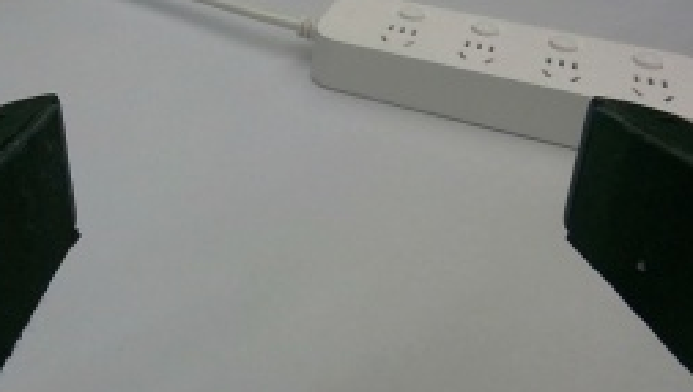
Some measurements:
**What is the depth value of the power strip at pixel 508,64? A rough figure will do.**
The depth is 31 centimeters.

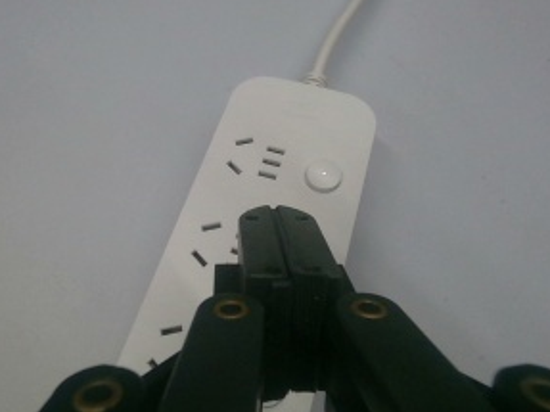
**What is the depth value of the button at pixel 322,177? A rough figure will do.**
The depth is 17 centimeters.

